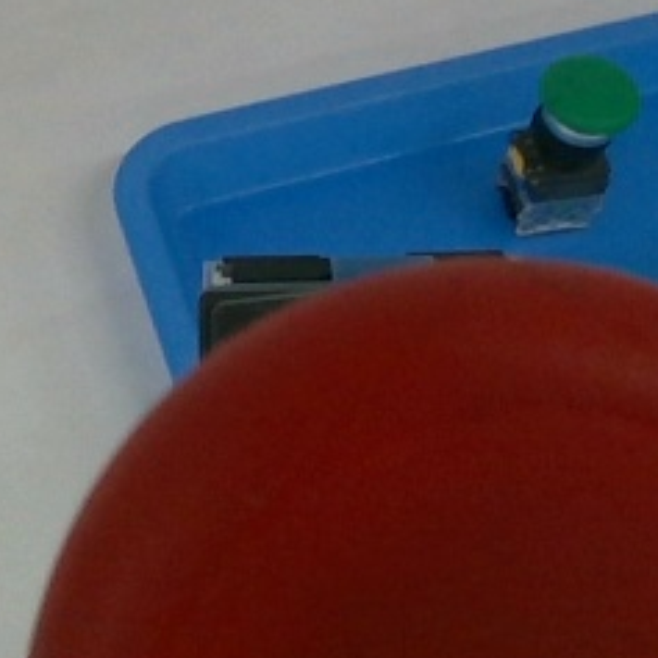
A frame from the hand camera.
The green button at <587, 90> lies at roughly 41.7cm from the camera.
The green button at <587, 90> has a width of 3.8cm.
